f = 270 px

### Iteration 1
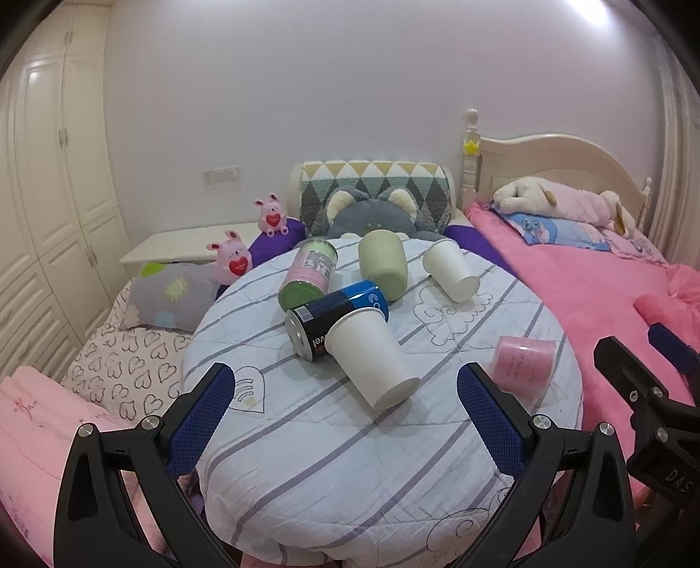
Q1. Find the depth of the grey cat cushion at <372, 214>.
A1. 39.1 inches.


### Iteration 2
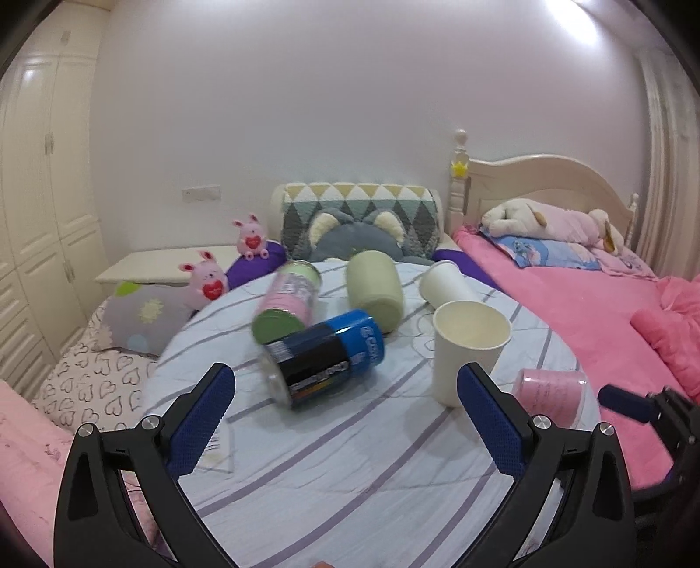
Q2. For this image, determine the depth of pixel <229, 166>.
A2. 45.5 inches.

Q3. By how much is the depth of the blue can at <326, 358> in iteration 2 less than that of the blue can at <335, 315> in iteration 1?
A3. 2.6 inches.

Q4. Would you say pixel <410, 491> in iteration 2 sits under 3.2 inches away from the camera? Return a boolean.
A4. False

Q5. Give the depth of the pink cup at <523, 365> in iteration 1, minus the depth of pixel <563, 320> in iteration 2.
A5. -14.1 inches.

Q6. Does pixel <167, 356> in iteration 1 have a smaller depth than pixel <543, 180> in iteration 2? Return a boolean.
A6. True

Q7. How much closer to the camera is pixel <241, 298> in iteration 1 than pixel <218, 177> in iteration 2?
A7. 30.2 inches.

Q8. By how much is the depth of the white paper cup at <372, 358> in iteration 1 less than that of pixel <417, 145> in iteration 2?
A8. 33.7 inches.

